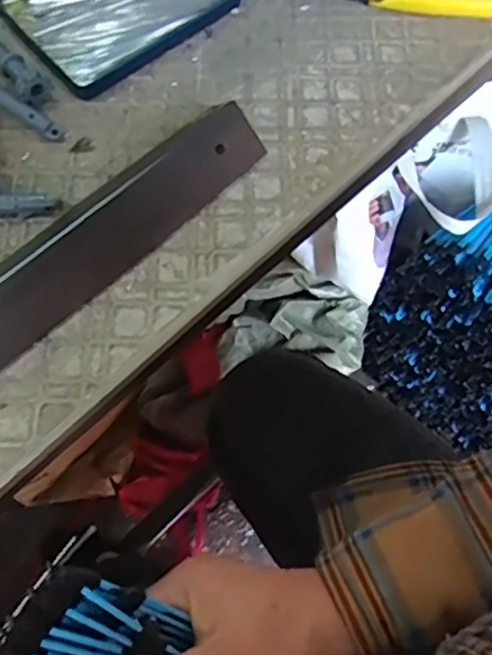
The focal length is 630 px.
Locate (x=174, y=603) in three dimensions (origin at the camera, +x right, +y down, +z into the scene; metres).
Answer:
(-0.032, 0.124, 0.293)

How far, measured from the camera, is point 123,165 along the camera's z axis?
35.3cm

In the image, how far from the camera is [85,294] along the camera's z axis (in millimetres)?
320

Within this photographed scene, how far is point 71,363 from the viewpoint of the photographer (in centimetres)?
31.1

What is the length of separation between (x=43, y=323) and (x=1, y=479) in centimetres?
7.5

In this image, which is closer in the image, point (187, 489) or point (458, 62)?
point (458, 62)

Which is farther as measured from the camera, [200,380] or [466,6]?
[200,380]

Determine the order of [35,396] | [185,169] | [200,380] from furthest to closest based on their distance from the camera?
[200,380] → [185,169] → [35,396]

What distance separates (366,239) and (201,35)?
47.6cm

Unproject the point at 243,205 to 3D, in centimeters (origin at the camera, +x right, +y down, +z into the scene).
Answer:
(-0.2, -6.8, 34.6)

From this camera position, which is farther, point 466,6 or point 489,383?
point 489,383

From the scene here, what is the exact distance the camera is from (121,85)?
373 mm

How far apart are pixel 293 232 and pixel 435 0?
0.189m

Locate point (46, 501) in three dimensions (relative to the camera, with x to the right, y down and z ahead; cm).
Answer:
(-31.2, 27.1, 101.2)

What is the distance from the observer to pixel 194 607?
0.964ft

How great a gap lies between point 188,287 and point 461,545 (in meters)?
0.180

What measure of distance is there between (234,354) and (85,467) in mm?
287

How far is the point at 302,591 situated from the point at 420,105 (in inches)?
10.87

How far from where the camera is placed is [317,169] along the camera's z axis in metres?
0.356

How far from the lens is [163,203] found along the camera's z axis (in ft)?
1.094

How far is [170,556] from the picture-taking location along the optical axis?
3.264 feet

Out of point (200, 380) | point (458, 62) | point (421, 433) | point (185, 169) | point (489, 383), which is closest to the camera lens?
point (185, 169)

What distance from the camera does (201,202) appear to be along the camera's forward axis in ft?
1.126
